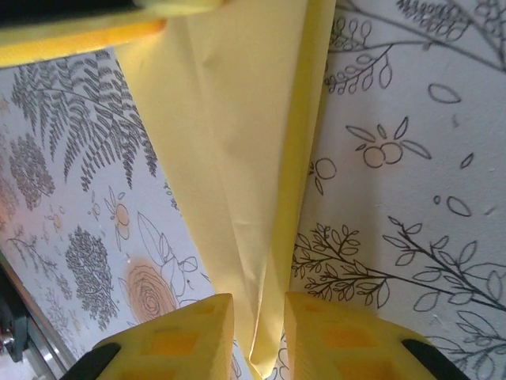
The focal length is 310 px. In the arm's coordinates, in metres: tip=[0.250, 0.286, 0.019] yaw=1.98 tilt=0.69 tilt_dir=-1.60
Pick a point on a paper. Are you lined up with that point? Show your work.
Paper: at (229, 142)
Where the gripper would land, going straight down: (266, 301)
Gap right in the image ≈ -0.012 m
Gap up in the image ≈ 0.049 m
Image right, in the arm's axes = (cos(yaw), sin(yaw)) = (cos(1.98), sin(1.98)) = (-0.398, 0.917)
Image up, in the arm's axes = (-sin(yaw), cos(yaw)) = (-0.917, -0.398)
Move = gap right × image right + gap up × image up = -0.012 × (-0.398, 0.917) + 0.049 × (-0.917, -0.398) = (-0.040, -0.031) m
New position = tip + move = (0.250, 0.286) + (-0.040, -0.031) = (0.210, 0.255) m
Length of the move = √((-0.040)² + (-0.031)²) = 0.051 m
Lined up (within 0.02 m)? 0.051 ≥ 0.02, so no
